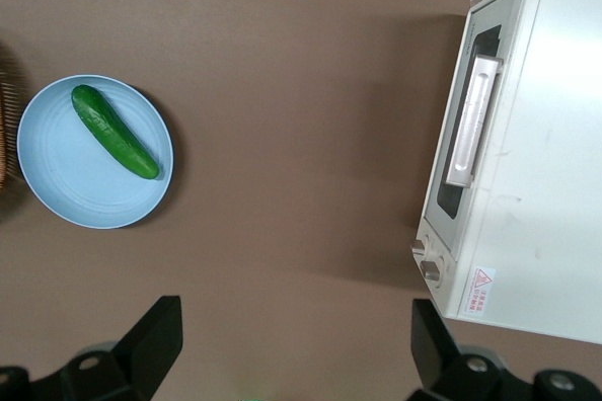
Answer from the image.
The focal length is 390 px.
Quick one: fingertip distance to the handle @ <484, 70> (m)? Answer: Roughly 0.318m
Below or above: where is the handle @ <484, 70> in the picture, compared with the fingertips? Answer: Above
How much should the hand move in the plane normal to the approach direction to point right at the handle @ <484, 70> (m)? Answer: Right: 0.162m; up: 0.116m
